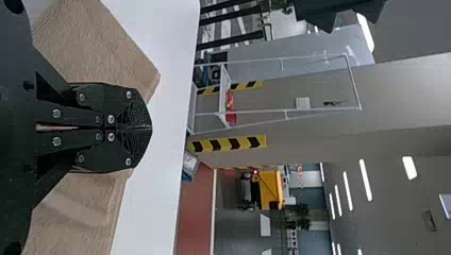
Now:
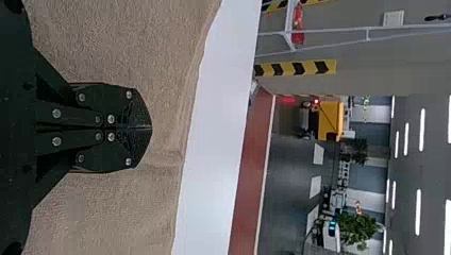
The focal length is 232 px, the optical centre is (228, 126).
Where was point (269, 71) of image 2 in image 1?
[208, 147]
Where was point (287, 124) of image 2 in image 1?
[231, 197]
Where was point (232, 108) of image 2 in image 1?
[163, 195]
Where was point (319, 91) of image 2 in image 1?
[256, 163]
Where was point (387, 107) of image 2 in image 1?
[318, 172]
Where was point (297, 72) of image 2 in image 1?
[233, 147]
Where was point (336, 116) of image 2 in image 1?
[275, 184]
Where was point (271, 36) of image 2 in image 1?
[208, 116]
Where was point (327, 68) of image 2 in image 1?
[258, 143]
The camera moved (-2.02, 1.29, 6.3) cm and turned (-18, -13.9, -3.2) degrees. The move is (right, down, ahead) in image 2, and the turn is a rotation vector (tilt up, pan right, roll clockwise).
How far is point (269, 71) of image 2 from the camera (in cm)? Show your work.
Match in image 1: (208, 147)
Lens distortion: small
With the camera's turn undone = (208, 147) rotated by (18, 13.9, 3.2) degrees = (266, 73)
Parallax in x = 266 - 269 = -3 px, too small to triangulate
Estimated depth ≈ 215.8 cm
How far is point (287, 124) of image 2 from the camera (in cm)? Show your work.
Match in image 1: (231, 197)
Lens distortion: small
With the camera's turn undone = (231, 197) rotated by (18, 13.9, 3.2) degrees = (286, 124)
Parallax in x = 286 - 287 = -1 px, too small to triangulate
Estimated depth ≈ 383.6 cm
